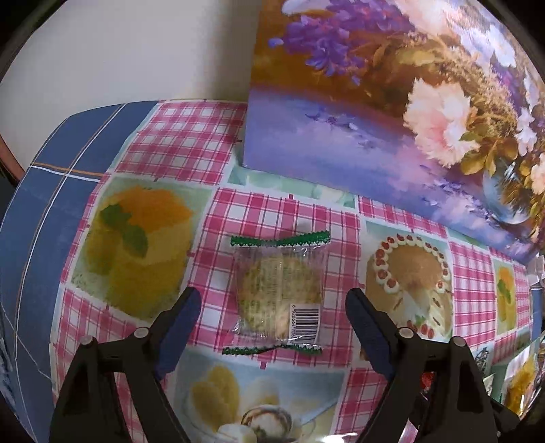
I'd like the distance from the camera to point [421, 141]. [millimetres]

123 millimetres

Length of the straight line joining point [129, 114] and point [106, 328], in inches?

10.7 inches

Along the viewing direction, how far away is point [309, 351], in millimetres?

119 millimetres

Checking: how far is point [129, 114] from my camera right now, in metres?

0.209 metres

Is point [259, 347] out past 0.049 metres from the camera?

Yes

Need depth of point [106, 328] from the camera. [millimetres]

111 millimetres

